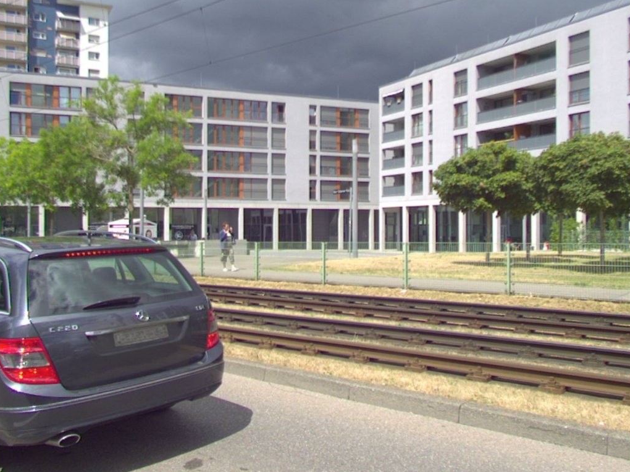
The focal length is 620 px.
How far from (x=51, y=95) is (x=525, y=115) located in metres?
43.3

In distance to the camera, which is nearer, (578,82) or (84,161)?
(84,161)

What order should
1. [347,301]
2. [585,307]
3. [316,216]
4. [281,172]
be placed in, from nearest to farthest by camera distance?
[585,307] < [347,301] < [281,172] < [316,216]

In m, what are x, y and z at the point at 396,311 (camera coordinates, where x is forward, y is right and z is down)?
(11.07, 1.44, 1.29)

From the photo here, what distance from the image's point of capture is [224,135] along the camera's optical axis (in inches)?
2586

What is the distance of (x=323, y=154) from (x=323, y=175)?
235 cm

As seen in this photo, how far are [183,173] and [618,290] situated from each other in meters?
22.9

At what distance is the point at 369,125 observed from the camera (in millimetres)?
72778

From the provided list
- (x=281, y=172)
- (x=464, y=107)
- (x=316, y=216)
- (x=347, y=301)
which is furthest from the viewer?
(x=316, y=216)

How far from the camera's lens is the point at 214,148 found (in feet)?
213

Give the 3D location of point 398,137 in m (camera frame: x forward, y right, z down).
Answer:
(62.90, 8.41, -9.71)

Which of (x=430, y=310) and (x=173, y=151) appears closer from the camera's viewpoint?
(x=430, y=310)

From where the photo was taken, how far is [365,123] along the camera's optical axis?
238ft

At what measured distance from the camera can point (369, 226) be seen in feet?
239

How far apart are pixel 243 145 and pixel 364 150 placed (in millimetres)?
14864

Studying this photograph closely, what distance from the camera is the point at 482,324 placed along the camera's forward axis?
1002 centimetres

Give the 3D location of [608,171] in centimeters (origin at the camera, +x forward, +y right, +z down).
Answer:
(1811, 836, -180)

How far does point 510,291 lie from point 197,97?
55728mm

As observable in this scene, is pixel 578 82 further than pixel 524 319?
Yes

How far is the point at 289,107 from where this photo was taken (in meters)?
68.4

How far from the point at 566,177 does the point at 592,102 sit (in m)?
28.8

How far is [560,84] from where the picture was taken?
46242 mm

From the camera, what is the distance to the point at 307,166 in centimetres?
6941
